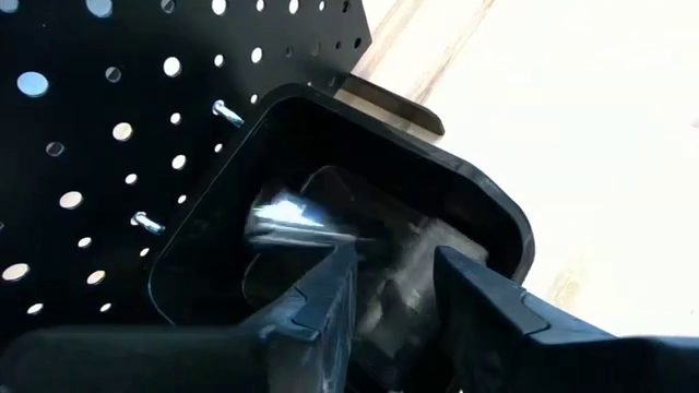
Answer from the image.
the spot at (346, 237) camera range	0.154 m
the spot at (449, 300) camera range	0.088 m
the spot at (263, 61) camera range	0.141 m
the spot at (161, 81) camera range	0.108 m
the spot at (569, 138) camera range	0.184 m
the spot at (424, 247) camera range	0.147 m
